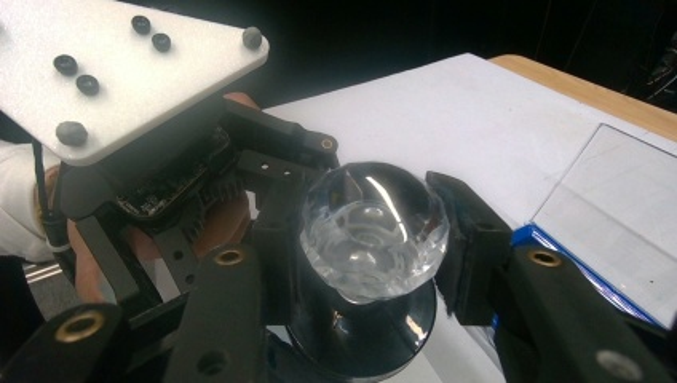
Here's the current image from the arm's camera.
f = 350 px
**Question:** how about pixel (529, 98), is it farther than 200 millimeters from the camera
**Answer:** Yes

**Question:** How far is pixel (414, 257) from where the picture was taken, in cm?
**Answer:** 8.1

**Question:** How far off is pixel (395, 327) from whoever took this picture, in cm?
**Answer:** 9.6

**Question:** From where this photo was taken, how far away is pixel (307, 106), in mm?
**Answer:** 456

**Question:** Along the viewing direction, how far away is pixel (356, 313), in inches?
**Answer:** 3.8

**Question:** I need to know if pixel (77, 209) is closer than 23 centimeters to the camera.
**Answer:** Yes

